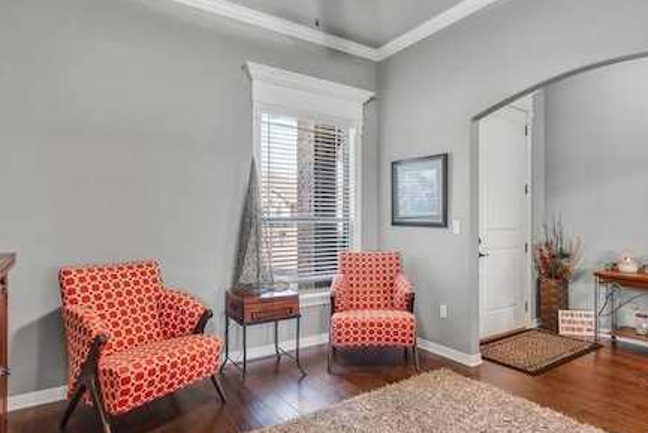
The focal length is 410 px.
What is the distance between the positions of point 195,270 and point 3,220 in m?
1.27

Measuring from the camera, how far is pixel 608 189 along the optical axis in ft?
13.7

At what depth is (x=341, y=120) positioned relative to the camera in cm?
425

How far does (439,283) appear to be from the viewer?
3.77 m

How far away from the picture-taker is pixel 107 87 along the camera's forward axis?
3.18 metres

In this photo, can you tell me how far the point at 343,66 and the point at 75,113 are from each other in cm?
247

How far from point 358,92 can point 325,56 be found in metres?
0.49

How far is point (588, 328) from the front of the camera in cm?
408

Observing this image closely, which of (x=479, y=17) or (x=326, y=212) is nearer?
(x=479, y=17)

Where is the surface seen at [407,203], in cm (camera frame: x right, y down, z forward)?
(88, -14, 412)

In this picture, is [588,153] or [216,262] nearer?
[216,262]

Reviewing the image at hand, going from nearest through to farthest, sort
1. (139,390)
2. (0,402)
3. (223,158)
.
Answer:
1. (0,402)
2. (139,390)
3. (223,158)

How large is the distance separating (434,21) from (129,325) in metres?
3.55

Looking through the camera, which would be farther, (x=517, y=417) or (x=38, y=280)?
(x=38, y=280)

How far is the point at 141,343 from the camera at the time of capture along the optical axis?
9.50 ft

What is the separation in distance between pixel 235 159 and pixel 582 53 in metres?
2.79

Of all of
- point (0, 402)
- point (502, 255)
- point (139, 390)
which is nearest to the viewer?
point (0, 402)

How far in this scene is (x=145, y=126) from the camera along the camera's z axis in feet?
10.8

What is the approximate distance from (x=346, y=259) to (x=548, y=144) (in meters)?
2.95

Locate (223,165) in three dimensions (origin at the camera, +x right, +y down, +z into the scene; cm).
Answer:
(-84, -44, 361)

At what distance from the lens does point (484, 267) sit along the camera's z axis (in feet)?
13.8

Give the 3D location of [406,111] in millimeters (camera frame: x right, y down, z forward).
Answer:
(870, -1086, 4166)

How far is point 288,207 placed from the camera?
3.97 meters
